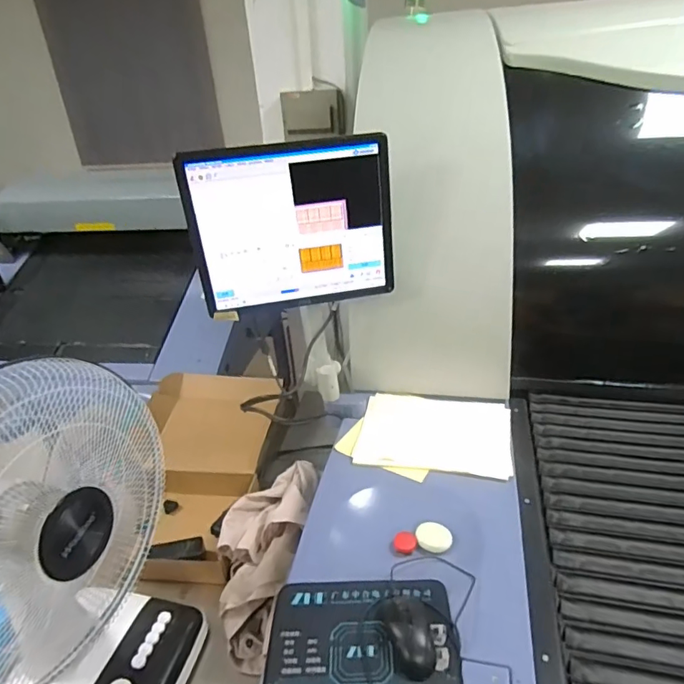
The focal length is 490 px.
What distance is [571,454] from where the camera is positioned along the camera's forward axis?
97.8 cm

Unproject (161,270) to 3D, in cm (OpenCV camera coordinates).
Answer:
(-68.4, -27.1, 191.0)

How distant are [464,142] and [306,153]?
1.153ft

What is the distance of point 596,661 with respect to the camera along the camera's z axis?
2.081 ft

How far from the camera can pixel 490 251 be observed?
1033 millimetres

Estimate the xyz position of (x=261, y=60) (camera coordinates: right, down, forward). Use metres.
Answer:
(-0.275, -0.970, 1.729)

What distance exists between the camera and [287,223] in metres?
0.925

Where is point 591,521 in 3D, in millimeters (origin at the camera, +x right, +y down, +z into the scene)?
(427, 307, 830)

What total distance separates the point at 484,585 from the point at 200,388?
1.084m

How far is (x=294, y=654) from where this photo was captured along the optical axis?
0.667 metres

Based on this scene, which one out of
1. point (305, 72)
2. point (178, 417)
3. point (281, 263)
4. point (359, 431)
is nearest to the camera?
point (281, 263)

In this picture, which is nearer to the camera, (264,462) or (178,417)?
(178,417)

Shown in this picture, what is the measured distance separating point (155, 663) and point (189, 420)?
746mm

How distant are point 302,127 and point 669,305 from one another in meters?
1.331

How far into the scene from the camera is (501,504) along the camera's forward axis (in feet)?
2.857

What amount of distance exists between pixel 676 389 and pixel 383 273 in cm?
68.9

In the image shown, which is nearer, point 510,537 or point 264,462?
point 510,537

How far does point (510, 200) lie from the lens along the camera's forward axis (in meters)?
0.997

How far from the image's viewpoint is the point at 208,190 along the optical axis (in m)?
0.873

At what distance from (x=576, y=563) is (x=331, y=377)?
0.585m

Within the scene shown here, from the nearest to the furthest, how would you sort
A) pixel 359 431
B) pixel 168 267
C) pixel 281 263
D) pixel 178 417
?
pixel 281 263 → pixel 359 431 → pixel 178 417 → pixel 168 267

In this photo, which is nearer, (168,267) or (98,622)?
(98,622)

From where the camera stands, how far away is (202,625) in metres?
0.972
